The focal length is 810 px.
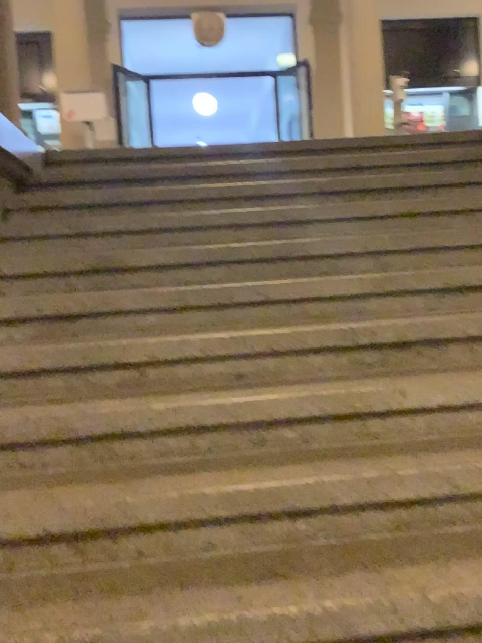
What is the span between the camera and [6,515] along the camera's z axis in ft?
6.15

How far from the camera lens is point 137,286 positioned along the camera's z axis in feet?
9.83

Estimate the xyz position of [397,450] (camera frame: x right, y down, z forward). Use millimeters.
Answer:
(400, 330, 2078)

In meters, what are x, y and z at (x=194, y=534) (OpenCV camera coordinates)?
(-0.10, 0.48, 1.87)

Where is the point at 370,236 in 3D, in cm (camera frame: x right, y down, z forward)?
(52, -34, 324)

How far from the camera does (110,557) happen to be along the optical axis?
5.96 ft

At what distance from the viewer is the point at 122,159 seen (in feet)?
14.4

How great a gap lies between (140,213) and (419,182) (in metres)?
1.31

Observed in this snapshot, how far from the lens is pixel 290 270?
306 centimetres

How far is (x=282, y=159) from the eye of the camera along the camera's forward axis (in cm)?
416

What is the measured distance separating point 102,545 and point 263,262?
1520 millimetres

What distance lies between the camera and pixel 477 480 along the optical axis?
1954mm

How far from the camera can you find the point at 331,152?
4.26m

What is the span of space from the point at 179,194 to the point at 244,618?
8.43ft

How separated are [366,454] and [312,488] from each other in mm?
217

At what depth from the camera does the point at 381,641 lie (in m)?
1.63
